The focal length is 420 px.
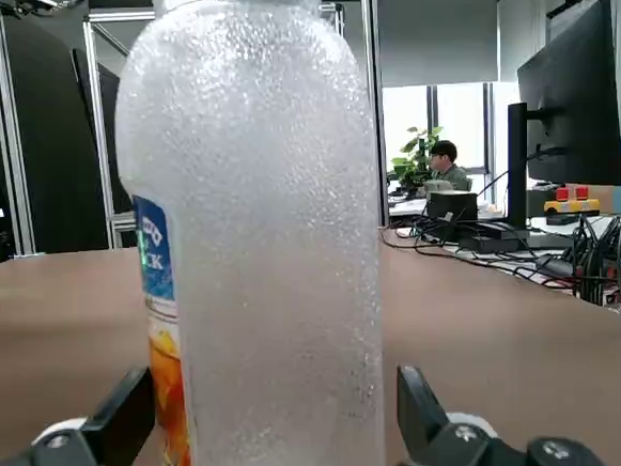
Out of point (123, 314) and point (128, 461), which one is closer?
point (128, 461)

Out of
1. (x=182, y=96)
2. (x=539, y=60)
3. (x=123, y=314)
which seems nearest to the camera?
(x=182, y=96)

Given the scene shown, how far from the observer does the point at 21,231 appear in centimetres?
121.4

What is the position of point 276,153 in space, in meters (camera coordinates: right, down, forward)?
(-0.009, -0.021, 0.110)

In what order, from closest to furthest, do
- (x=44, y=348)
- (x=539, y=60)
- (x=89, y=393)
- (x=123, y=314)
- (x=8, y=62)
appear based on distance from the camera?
(x=89, y=393)
(x=44, y=348)
(x=123, y=314)
(x=539, y=60)
(x=8, y=62)

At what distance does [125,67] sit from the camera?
11.9cm

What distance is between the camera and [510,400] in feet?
1.039

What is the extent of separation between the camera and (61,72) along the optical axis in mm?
2207

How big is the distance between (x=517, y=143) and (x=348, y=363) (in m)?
0.966

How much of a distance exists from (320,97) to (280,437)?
0.099 m

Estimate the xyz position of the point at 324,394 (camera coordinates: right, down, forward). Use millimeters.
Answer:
(4, 49, 125)

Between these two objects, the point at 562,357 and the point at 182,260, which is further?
the point at 562,357

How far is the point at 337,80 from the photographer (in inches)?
4.69

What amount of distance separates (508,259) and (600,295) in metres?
0.267

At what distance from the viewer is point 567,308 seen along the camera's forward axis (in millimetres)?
510

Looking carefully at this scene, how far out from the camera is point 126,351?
0.455m

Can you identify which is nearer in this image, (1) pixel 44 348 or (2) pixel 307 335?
(2) pixel 307 335

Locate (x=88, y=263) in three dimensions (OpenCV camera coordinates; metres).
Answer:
(-0.570, 0.078, 1.044)

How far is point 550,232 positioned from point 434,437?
1133 mm

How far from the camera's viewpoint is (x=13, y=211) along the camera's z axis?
1.199 m

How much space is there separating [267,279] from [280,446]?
0.050 meters

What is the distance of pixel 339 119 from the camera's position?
0.118 meters
